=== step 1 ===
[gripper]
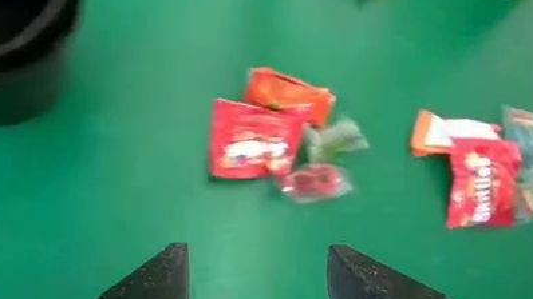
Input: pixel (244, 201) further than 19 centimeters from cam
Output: yep
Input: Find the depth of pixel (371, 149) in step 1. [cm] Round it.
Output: Roughly 40 centimeters.
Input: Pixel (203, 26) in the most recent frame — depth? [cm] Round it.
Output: It's 40 centimeters away.
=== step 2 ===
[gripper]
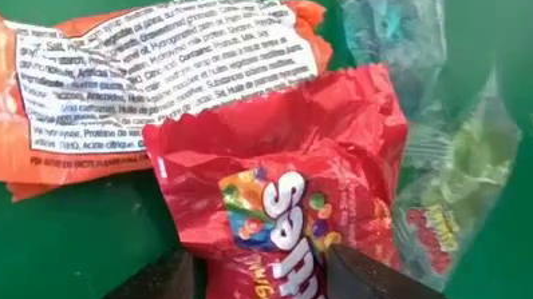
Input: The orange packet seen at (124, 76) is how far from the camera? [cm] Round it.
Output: Somewhere near 8 centimeters.
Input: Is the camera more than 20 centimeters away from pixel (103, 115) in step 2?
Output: nope
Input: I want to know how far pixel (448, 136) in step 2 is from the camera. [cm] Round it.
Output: Pixel (448, 136) in step 2 sits about 14 centimeters away.
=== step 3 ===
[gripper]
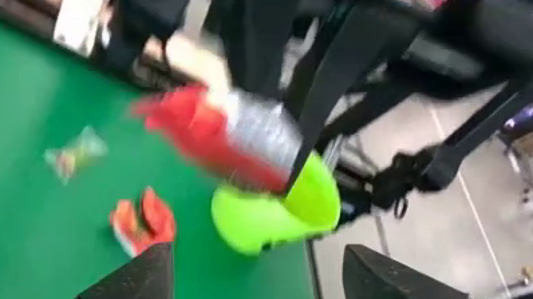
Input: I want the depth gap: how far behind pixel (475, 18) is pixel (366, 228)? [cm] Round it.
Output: 244 centimeters.
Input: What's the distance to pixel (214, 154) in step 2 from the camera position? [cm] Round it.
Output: I'd estimate 8 centimeters.
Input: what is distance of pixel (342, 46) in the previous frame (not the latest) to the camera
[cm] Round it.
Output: It's about 13 centimeters away.
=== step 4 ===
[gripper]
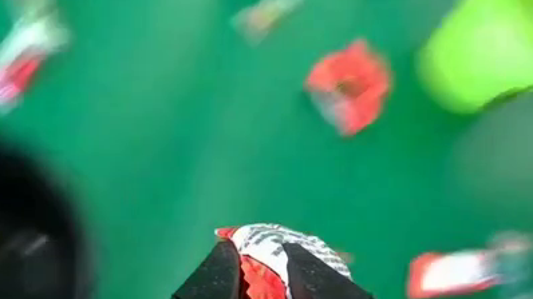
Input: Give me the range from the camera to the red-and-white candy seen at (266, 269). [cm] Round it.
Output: 10 centimeters or so.
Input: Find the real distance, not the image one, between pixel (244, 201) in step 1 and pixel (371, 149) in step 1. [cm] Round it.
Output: Best guess: 13 centimeters.
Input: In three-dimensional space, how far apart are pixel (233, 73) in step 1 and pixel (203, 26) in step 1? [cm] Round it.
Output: My estimate is 5 centimeters.
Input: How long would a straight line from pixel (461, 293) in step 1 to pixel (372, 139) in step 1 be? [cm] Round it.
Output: Around 15 centimeters, point to point.
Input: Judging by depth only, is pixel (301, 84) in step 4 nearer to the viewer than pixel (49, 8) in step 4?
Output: nope
